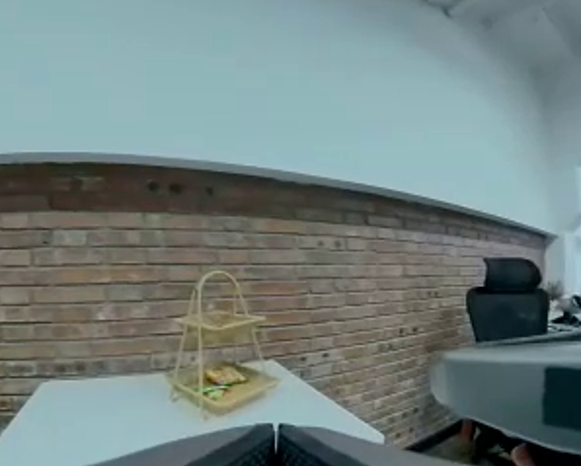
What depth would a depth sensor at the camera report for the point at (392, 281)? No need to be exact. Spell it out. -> One hundred thirty-six centimetres.
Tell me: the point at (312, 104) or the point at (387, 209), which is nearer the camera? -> The point at (312, 104).
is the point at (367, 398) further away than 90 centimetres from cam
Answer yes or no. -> Yes.
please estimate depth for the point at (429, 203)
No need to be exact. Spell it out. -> One hundred forty centimetres.
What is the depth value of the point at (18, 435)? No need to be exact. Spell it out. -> Thirty-nine centimetres.
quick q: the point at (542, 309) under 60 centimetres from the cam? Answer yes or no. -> No.
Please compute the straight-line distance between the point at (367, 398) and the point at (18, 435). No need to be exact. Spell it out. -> One hundred thirty-three centimetres.
